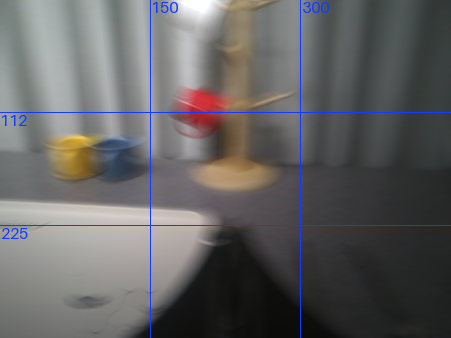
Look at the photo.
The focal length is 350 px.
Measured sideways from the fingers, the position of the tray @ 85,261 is 17.0 centimeters to the left.
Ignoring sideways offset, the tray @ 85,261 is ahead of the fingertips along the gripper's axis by 25.2 centimeters.
